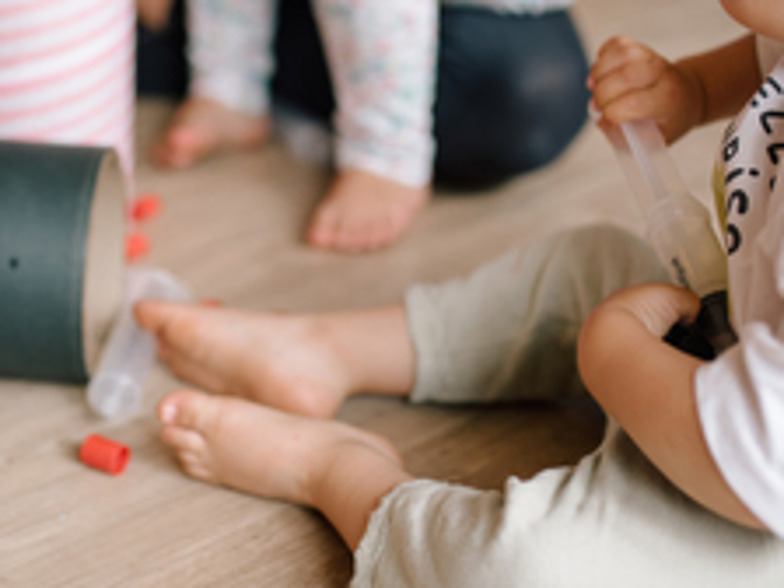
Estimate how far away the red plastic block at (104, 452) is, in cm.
88.0
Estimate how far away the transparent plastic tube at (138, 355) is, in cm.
100.0
